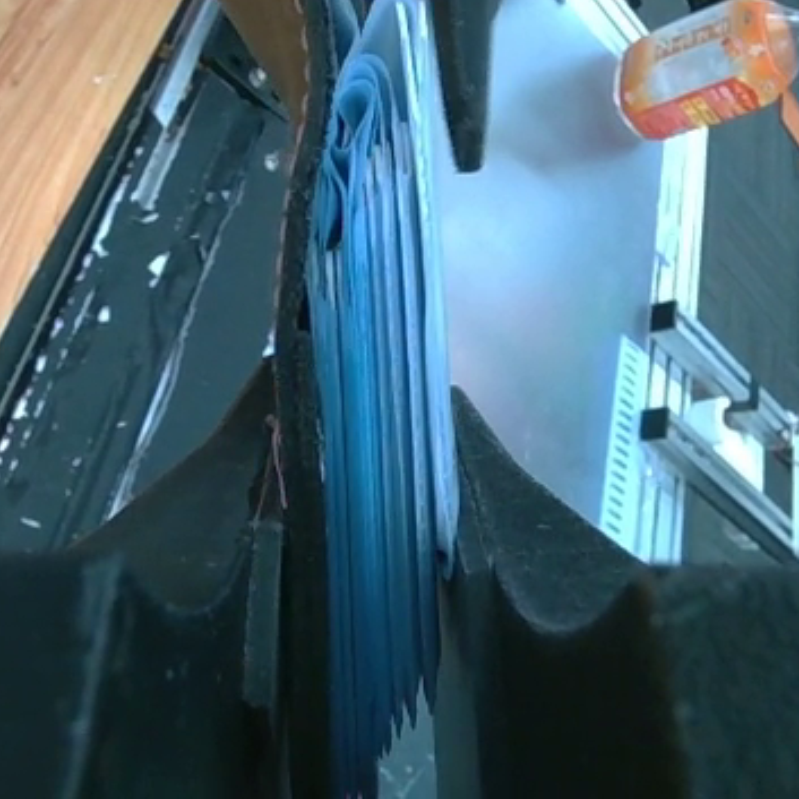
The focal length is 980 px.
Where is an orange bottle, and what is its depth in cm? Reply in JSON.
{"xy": [711, 69], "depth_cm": 87.6}
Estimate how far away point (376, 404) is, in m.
0.091
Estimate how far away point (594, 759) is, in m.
0.030
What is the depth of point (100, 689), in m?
0.032
